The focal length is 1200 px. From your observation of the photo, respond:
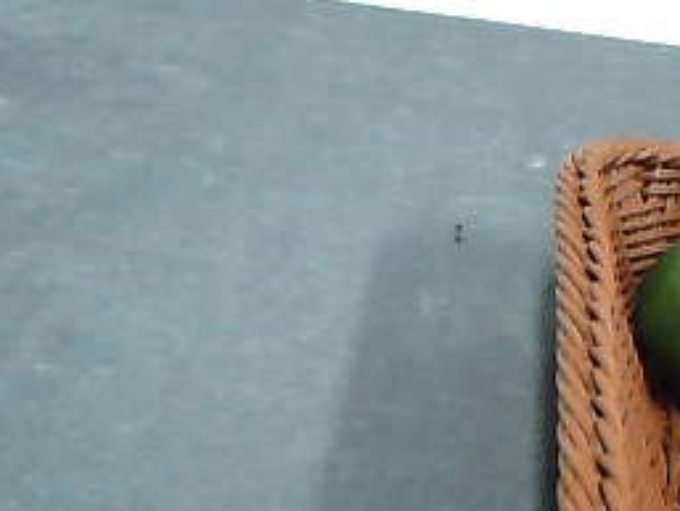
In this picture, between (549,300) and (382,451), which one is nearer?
(382,451)

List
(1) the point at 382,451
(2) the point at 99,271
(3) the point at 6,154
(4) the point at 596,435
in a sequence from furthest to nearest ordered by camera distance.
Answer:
(3) the point at 6,154 → (2) the point at 99,271 → (1) the point at 382,451 → (4) the point at 596,435

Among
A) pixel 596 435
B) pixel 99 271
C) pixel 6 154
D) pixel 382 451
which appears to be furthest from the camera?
pixel 6 154

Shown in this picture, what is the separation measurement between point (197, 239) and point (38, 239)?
55 millimetres

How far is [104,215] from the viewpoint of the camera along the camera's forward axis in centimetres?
46.9

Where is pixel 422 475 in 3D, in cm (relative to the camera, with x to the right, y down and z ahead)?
(2.3, 6.2, 33.6)

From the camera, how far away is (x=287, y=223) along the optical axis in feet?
1.550

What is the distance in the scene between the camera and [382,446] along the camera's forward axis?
347 mm

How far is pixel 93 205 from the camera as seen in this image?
476 millimetres

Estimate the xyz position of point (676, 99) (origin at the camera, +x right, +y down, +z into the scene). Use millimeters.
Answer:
(179, -84, 638)

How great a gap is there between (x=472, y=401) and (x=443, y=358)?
0.98 inches

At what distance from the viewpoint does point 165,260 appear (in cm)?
44.1

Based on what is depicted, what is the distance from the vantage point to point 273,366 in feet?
1.257

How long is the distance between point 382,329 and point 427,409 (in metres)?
0.049

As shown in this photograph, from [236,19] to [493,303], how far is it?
327 mm

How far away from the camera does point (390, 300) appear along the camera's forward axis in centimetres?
42.4

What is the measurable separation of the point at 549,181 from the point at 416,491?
0.232 m

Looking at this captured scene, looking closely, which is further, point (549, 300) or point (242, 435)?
point (549, 300)

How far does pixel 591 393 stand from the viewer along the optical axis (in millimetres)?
264

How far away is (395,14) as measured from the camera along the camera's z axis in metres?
0.734

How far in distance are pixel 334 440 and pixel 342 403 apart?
2.0cm

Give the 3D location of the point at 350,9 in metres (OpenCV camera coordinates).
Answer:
(0.008, -0.145, 0.737)
